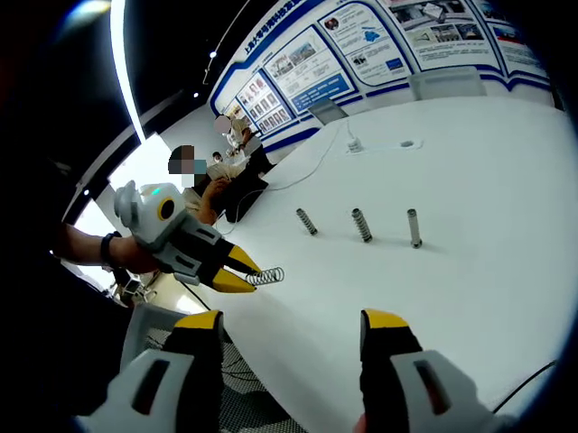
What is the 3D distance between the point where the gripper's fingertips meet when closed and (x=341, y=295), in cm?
12.1

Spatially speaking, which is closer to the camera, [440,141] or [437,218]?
[437,218]

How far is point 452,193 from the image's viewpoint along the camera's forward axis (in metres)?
0.224

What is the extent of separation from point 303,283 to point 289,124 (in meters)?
3.177

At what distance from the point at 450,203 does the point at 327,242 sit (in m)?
0.219

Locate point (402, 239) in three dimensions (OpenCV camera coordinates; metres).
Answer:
(0.153, 0.022, 0.234)

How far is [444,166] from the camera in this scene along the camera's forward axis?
0.898ft

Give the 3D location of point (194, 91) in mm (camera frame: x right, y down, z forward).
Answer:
(-2210, -2997, 3102)

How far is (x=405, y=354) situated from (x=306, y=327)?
18.3 centimetres

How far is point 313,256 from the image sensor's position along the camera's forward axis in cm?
31.3

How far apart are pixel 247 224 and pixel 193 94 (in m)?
4.414

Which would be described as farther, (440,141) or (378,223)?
(440,141)

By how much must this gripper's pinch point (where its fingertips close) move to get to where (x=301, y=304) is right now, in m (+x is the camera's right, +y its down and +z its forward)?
(0.008, 0.052, 0.126)

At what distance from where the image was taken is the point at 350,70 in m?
1.577

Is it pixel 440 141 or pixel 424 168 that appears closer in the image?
pixel 424 168

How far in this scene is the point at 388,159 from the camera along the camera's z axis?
1.341ft

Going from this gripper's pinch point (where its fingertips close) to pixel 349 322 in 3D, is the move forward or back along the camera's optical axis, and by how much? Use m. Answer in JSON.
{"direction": "forward", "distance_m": 0.067}

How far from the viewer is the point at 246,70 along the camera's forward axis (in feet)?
7.862

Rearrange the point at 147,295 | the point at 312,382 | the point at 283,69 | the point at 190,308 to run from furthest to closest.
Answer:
the point at 147,295 → the point at 283,69 → the point at 190,308 → the point at 312,382

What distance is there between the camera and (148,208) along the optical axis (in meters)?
0.151

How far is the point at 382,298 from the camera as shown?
0.192 m

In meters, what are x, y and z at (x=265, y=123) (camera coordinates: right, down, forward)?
(-0.521, -1.920, 3.234)

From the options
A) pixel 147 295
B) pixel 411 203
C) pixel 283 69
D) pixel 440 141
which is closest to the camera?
pixel 411 203

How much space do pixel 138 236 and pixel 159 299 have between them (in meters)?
3.443

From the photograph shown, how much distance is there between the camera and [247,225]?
577 mm

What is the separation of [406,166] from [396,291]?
0.287 m

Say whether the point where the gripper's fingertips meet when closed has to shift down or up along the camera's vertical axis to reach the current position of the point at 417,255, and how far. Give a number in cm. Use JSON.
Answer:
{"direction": "up", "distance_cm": 2.2}
